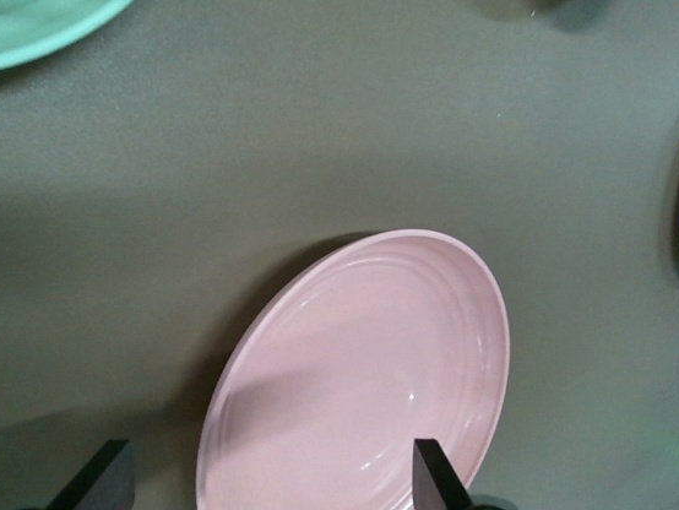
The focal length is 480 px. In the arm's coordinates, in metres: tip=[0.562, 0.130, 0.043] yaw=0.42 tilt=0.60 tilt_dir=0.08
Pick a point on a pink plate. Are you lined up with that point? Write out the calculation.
Pink plate: pixel (378, 353)
Going straight down, the gripper lands at: (214, 386)
Error right in the image ≈ 0.092 m
Error up in the image ≈ -0.008 m, ignoring height (the point only appears above the landing spot because of the viewpoint)
Image right, in the arm's axes = (cos(yaw), sin(yaw)) = (cos(0.42), sin(0.42)) = (0.913, 0.408)
Image up, in the arm's axes = (-sin(yaw), cos(yaw)) = (-0.408, 0.913)
Move = error right · image right + error up · image up = 0.092 · (0.913, 0.408) + (-0.008) · (-0.408, 0.913) = (0.087, 0.030) m
Goal = tip + move = (0.562, 0.130) + (0.087, 0.030) = (0.649, 0.160) m
Length of the move = √(0.087² + 0.030²) = 0.092 m
Lined up (within 0.02 m)? 0.092 ≥ 0.02, so no
